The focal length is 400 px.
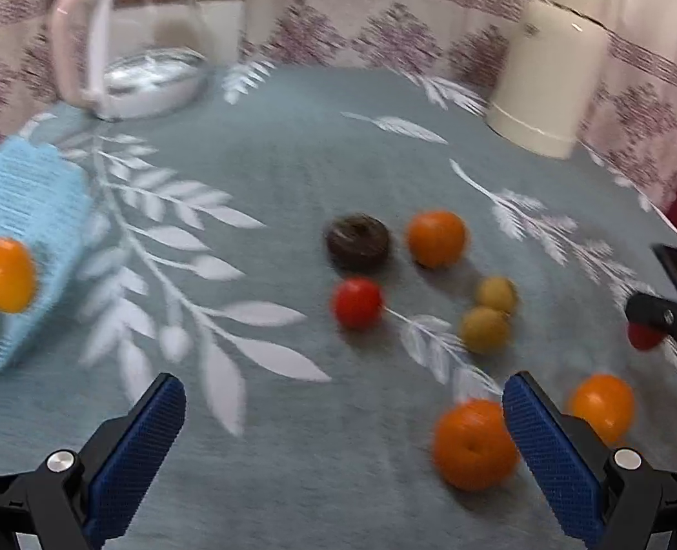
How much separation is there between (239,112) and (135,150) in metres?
0.123

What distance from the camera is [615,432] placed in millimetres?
151

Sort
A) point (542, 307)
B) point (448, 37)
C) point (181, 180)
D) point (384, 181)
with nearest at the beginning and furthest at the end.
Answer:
point (542, 307) < point (181, 180) < point (384, 181) < point (448, 37)

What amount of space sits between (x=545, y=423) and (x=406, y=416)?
0.102 m

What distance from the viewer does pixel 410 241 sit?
24.6 cm

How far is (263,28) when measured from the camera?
491 millimetres

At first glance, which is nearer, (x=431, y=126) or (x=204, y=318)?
(x=204, y=318)

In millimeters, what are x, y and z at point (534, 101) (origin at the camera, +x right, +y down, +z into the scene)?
(231, -203, 394)

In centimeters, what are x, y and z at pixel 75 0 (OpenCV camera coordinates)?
(-25.2, -25.9, 24.7)

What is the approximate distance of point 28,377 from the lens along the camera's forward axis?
15.7 cm

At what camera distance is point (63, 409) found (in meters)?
0.150

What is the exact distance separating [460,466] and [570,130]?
17.26 inches

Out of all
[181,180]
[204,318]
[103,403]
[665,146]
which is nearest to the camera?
[103,403]

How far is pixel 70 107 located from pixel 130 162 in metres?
0.210

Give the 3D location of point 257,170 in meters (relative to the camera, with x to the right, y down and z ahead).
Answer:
(-0.066, -0.084, 0.309)

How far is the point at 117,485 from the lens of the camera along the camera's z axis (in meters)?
0.066

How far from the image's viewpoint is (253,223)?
0.265 metres

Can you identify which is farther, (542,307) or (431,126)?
(431,126)

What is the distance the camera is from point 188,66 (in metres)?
0.410

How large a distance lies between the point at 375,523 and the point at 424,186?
10.17 inches

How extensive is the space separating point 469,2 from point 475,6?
0.020 m

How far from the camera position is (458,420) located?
0.150 meters

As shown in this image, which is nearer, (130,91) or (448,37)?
(130,91)
